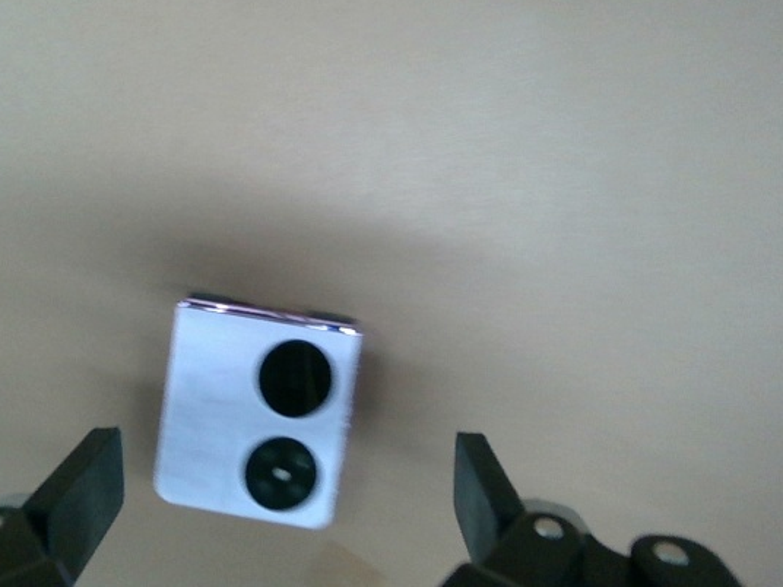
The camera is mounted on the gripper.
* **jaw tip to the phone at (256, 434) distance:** 7 cm
